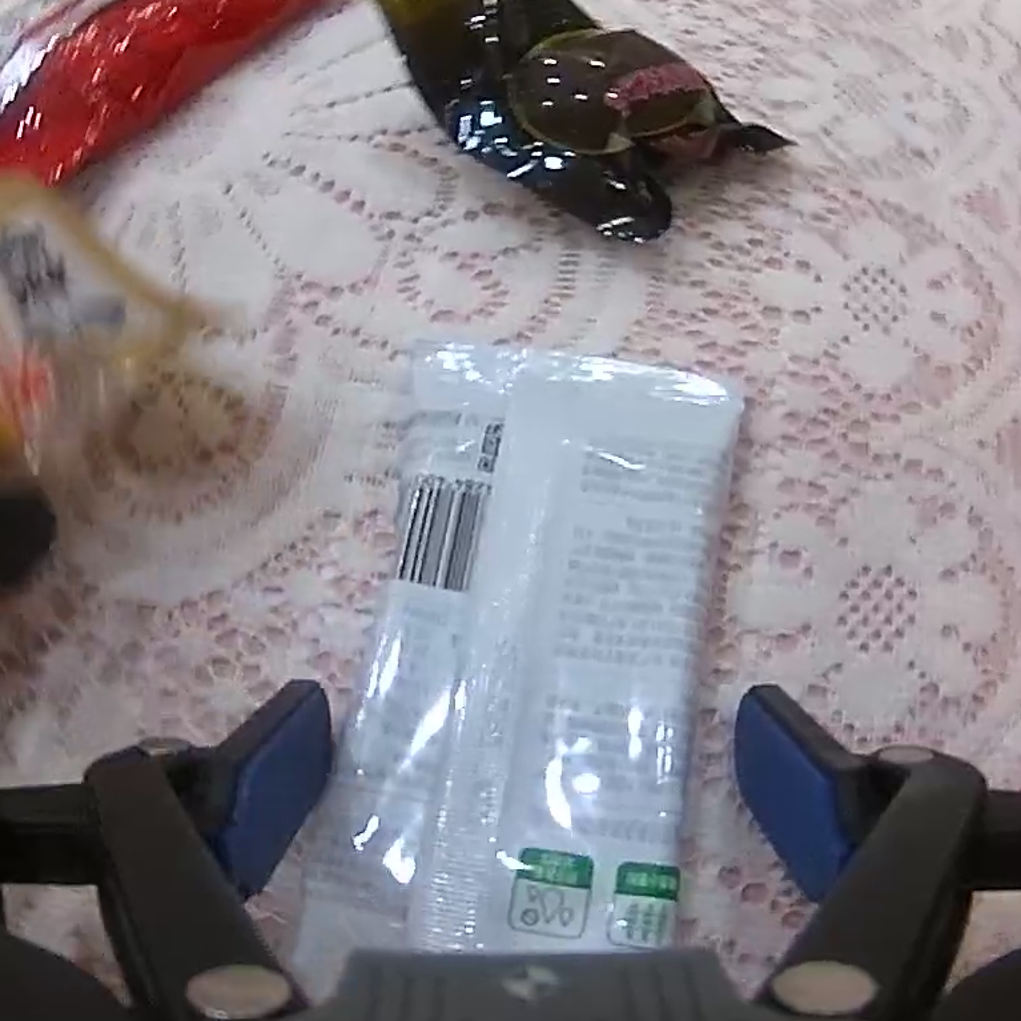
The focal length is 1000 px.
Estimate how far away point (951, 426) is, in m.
0.191
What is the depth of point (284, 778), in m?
0.118
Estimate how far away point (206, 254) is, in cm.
22.2
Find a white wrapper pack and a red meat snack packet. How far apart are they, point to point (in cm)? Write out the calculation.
White wrapper pack: pixel (501, 804), depth ~ 15.4 cm
Red meat snack packet: pixel (109, 47), depth ~ 22.7 cm
Gap across the image ~ 19.5 cm
Depth gap = 22.7 - 15.4 = 7.3 cm
Total distance = sqrt(gap across the image**2 + depth gap**2) = sqrt(19.5**2 + 7.3**2) = 20.8 cm
